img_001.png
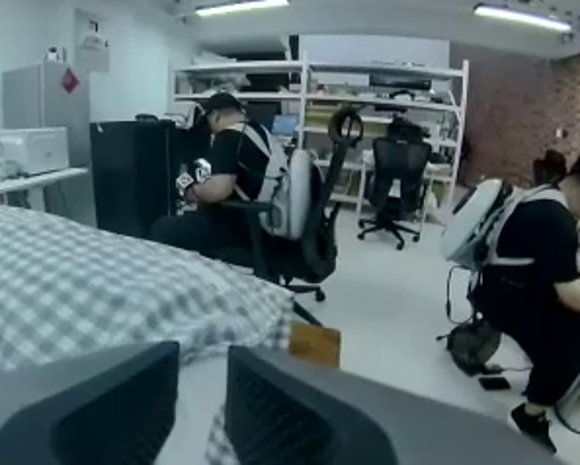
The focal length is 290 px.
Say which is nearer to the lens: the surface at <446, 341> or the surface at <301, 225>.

the surface at <301, 225>

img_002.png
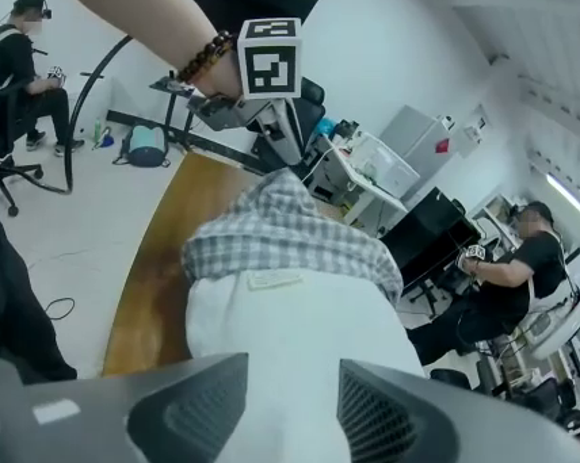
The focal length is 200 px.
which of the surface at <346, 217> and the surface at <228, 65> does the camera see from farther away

the surface at <346, 217>

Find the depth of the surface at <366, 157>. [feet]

4.5 ft

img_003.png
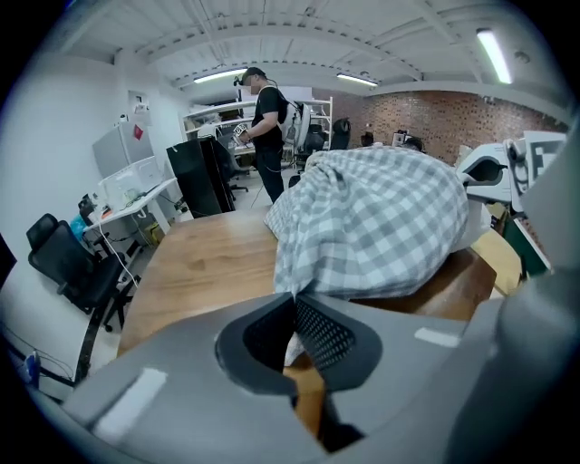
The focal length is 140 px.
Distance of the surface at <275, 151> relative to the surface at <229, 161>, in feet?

3.8 ft

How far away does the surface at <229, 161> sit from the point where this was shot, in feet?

6.2 ft

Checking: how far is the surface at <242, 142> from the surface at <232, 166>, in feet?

3.5 ft

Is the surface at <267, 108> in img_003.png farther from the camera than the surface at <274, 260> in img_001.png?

no

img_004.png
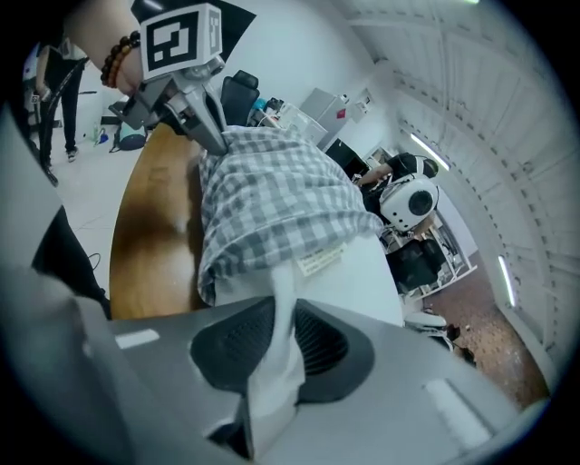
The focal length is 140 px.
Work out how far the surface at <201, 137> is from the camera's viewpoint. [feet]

0.5 ft

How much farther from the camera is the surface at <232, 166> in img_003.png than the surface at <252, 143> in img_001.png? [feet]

2.3 ft

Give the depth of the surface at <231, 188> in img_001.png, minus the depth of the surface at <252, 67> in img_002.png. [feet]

3.5 ft

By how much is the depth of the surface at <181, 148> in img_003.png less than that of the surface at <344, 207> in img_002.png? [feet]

3.0 ft

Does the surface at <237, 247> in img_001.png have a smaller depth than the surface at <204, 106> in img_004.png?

no

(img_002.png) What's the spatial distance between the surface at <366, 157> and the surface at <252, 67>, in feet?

4.4 ft

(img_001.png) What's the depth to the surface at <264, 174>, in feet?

4.2 ft

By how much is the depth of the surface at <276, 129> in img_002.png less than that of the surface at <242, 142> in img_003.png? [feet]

2.6 ft

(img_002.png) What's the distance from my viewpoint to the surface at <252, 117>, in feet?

0.8 ft

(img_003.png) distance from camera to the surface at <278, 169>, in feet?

4.1 ft

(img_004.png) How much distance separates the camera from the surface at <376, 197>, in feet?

3.5 ft

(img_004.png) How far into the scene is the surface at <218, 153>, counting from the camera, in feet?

0.6 ft

